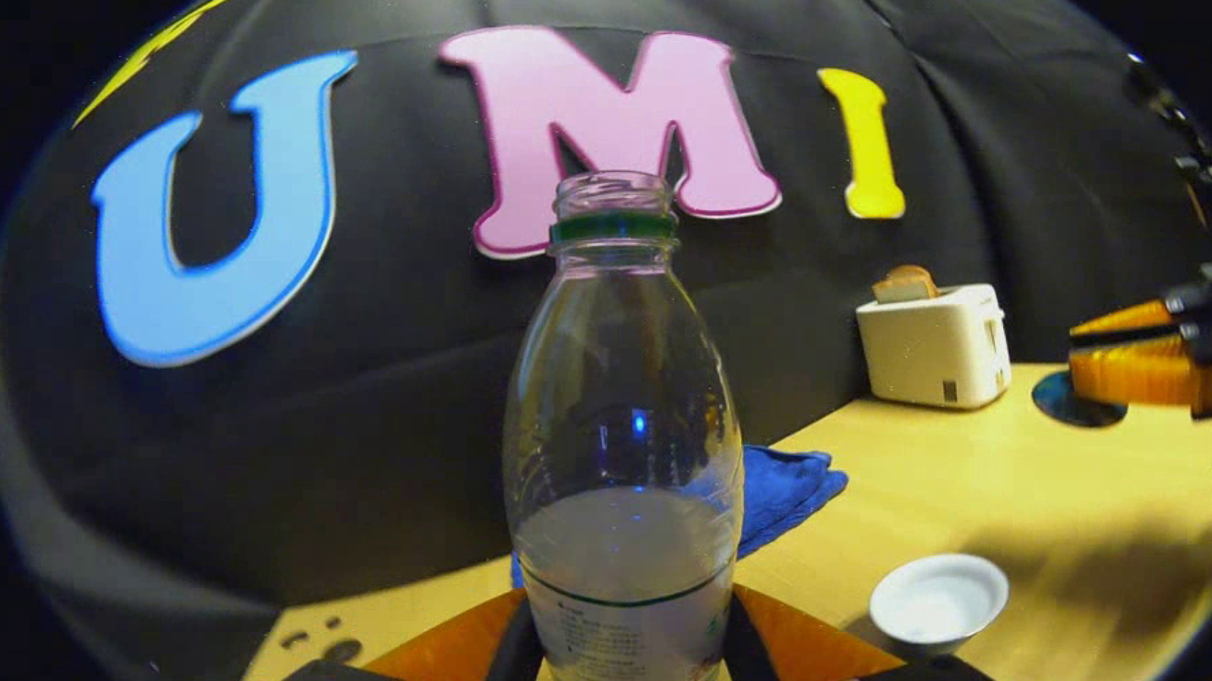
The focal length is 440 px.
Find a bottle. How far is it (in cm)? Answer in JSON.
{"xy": [623, 437], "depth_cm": 8.9}
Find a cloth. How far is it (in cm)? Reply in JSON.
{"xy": [792, 481], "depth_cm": 41.0}
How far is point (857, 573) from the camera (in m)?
0.276
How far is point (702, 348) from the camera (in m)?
0.097
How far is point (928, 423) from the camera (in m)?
0.487
